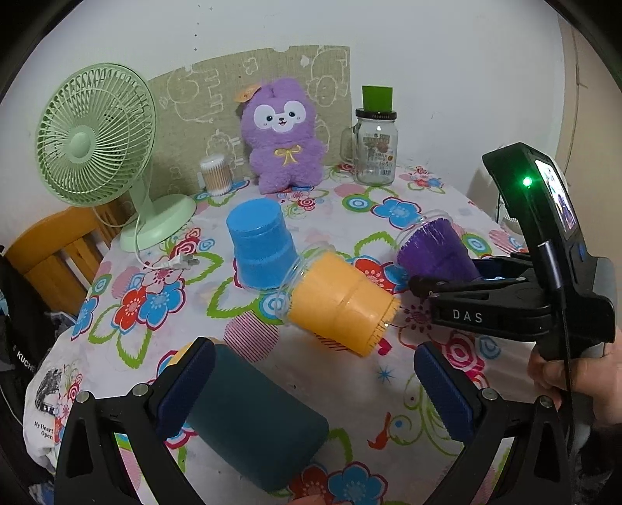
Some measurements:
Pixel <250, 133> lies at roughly 0.361 meters from the camera.
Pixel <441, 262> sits 0.181 meters from the camera.
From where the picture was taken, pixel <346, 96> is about 0.408 meters away.
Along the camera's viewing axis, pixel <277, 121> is 0.347 meters out.
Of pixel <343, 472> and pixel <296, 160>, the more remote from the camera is pixel <296, 160>.
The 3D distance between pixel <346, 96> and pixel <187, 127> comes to 0.335 meters.
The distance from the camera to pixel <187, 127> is 0.369 meters.
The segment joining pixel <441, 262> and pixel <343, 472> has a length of 0.183 meters.
